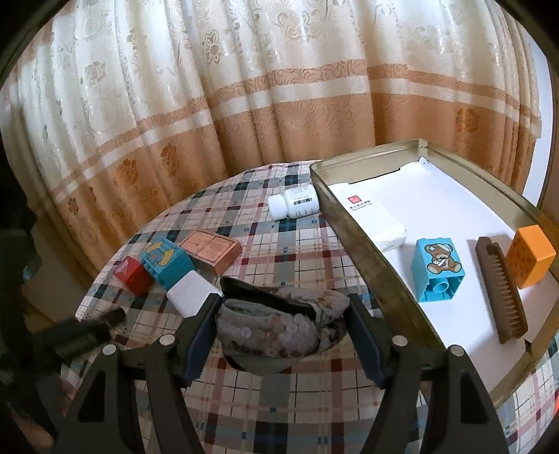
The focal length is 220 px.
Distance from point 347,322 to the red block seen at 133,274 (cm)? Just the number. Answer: 21.7
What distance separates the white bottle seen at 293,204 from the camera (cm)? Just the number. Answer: 23.6
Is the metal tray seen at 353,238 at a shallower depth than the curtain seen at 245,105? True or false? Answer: True.
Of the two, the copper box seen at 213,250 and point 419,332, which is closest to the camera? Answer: point 419,332
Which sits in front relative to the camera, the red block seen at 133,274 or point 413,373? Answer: point 413,373
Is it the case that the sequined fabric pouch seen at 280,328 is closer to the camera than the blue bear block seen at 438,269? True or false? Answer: True.
